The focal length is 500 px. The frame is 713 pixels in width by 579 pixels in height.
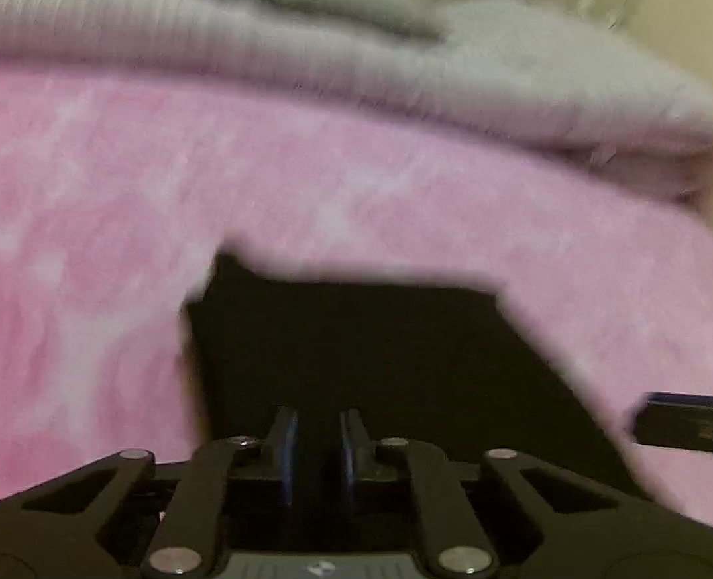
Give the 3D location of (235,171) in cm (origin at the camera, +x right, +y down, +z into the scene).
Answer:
(-11.1, -11.0, 43.9)

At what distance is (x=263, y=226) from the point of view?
38.5 cm

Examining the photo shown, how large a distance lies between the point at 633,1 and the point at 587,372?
1719 mm

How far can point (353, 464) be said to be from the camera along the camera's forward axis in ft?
0.34

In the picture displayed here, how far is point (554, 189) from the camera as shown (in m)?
0.73

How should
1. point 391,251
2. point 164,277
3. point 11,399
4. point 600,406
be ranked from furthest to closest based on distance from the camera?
point 391,251
point 600,406
point 164,277
point 11,399

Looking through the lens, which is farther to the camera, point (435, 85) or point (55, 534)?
point (435, 85)

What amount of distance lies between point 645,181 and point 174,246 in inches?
39.99

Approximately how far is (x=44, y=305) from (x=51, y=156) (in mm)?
192

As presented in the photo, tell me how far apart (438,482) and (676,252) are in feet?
2.95

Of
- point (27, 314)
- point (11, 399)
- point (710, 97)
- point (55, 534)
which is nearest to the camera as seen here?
point (55, 534)

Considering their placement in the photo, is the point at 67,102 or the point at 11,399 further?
the point at 67,102

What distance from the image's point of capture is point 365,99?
0.67 m

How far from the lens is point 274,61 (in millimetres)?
602

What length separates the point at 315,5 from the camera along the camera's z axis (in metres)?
0.62

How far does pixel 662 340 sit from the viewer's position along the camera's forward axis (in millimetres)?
477

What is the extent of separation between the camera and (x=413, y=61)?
683 mm

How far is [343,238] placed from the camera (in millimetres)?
414

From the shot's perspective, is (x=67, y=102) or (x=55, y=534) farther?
(x=67, y=102)

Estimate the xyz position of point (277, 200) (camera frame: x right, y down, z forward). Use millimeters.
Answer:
(-68, -78, 422)

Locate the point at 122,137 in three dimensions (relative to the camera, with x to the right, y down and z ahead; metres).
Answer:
(-0.223, -0.148, 0.421)

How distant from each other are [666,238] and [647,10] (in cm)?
112.9

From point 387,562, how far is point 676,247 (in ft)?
3.12
